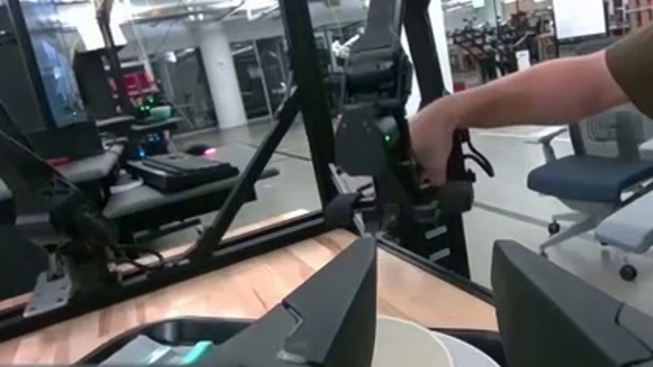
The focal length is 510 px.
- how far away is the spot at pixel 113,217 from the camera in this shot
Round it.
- Somewhere near 95 centimetres.
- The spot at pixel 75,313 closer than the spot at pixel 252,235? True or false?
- True.
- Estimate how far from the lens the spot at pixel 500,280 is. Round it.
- The depth is 9 centimetres.
